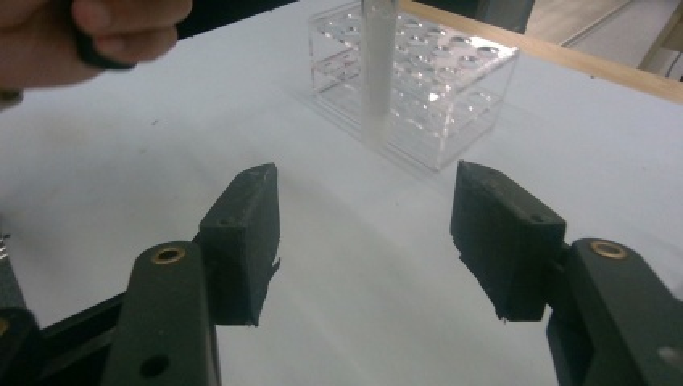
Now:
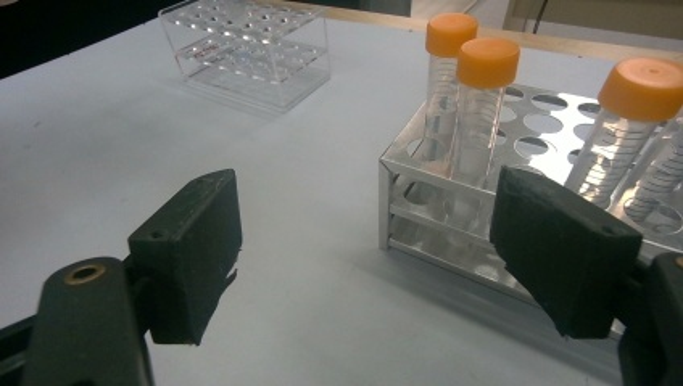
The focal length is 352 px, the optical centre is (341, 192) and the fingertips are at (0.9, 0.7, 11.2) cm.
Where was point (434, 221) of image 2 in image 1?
out of view
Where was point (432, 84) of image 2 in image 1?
out of view
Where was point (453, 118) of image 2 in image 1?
out of view
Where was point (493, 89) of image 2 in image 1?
out of view
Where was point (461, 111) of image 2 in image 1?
out of view
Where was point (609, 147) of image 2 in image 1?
out of view
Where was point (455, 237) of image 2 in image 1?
out of view
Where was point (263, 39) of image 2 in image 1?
[443, 82]
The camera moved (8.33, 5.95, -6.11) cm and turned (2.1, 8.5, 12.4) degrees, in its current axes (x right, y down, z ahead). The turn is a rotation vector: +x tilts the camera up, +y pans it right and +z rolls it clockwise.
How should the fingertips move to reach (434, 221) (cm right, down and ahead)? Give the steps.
In image 1: out of view, so can't triangulate
Estimated depth ≈ 18.3 cm
Right of the camera = (x - centre x) · depth / focal length = (434 - 341) · 18.3 / 352 = 4.8 cm
Down from the camera = (y - centre y) · depth / focal length = (221 - 192) · 18.3 / 352 = 1.5 cm
From the fingertips = (right, down, depth) - fingertips = (4.8, 1.5, 18.3) - (0.9, 0.7, 11.2) = (3.9, 0.8, 7.1) cm
Would the fingertips close on that exact spot? no
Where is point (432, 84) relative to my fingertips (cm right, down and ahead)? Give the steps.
In image 1: out of view, so can't triangulate
Estimated depth ≈ 16.5 cm
Right of the camera = (x - centre x) · depth / focal length = (432 - 341) · 16.5 / 352 = 4.3 cm
Down from the camera = (y - centre y) · depth / focal length = (84 - 192) · 16.5 / 352 = -5.1 cm
From the fingertips = (right, down, depth) - fingertips = (4.3, -5.1, 16.5) - (0.9, 0.7, 11.2) = (3.4, -5.8, 5.3) cm
Would the fingertips close on that exact spot? no
